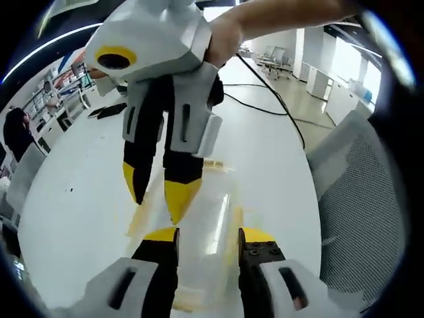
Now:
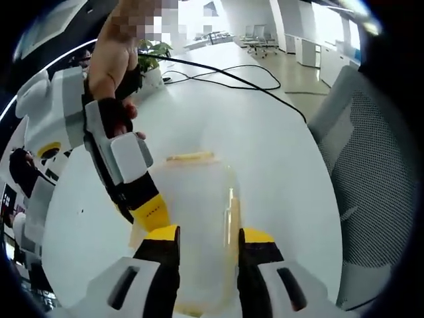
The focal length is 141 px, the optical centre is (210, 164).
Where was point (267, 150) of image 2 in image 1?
[268, 169]
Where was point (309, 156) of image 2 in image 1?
[304, 182]
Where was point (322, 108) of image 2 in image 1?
[323, 142]
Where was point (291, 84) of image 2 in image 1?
[296, 110]
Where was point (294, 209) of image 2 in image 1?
[284, 225]
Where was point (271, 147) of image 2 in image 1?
[272, 167]
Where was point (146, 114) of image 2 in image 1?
hidden
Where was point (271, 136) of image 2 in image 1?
[273, 158]
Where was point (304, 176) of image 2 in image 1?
[296, 198]
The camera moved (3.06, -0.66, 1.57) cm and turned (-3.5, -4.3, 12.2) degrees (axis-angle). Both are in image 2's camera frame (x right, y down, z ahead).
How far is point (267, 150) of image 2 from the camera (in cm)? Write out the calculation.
Same point in image 1: (268, 169)
Lens distortion: too large to triangulate
Depth by eye: about 23.9 cm
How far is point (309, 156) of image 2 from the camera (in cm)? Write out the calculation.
Same point in image 1: (304, 182)
Lens distortion: too large to triangulate
Depth by eye: about 20.9 cm
